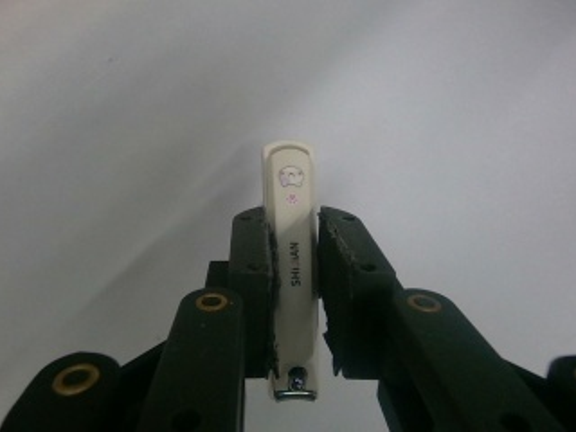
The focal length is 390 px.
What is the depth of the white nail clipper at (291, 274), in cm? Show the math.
True span ≈ 5.7 cm
Opposite edges: (287, 142), (296, 398)
Apparent span = √((296 − 287)² + (398 − 142)²) = 256 px
Depth = focal length × true span ÷ apparent span = 390 × 5.7 ÷ 256 = 8.7 cm
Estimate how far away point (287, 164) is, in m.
0.092
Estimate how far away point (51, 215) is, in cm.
13.7
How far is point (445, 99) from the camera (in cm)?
16.7
